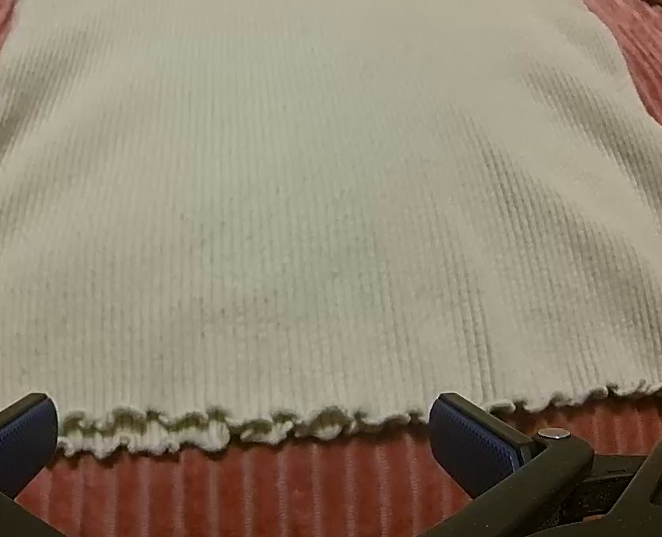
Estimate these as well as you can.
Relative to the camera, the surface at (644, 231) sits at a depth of 268 millimetres.
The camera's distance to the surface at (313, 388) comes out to 216 millimetres.
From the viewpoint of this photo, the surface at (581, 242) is 260 millimetres away.
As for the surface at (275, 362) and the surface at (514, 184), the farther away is the surface at (514, 184).
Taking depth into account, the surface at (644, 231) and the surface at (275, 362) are 197 millimetres apart.
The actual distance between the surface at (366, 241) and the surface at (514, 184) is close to 84 millimetres.
